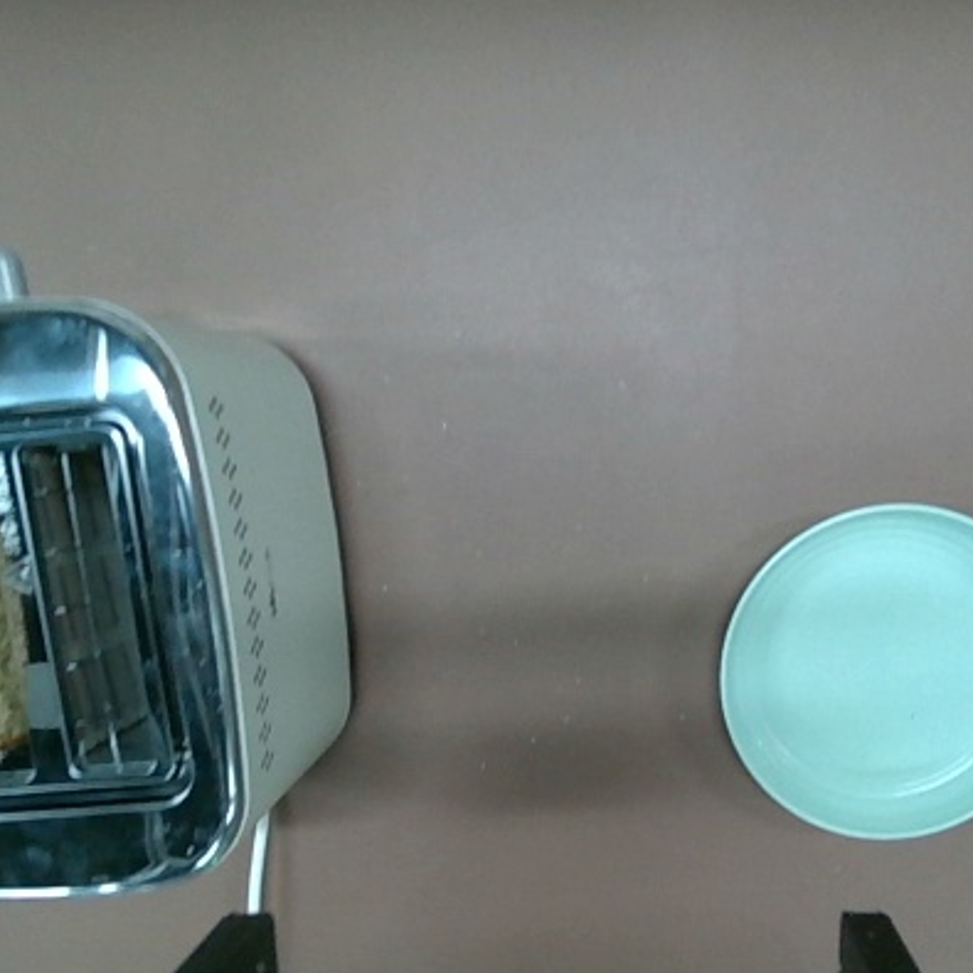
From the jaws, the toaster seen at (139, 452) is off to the left as seen in the photo.
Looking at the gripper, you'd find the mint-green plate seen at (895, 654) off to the right in this shot.
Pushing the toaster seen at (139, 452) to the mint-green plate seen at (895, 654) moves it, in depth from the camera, farther
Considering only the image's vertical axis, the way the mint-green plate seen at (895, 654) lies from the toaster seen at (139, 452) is down.
